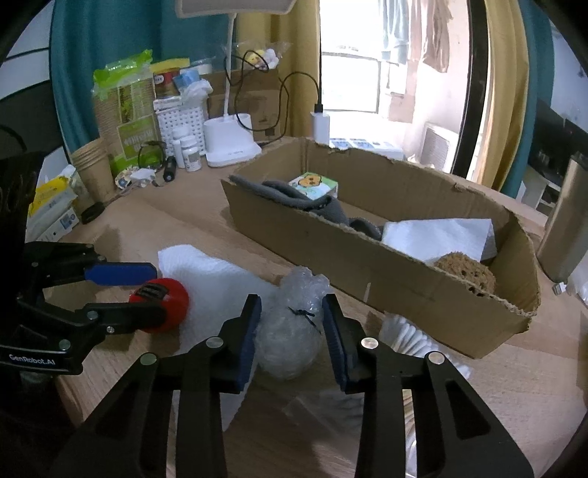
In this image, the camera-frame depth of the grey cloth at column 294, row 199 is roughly 14 cm.
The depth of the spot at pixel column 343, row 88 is 186 cm.
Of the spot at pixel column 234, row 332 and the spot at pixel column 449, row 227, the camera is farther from the spot at pixel column 449, row 227.
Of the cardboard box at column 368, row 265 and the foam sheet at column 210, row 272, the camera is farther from the foam sheet.
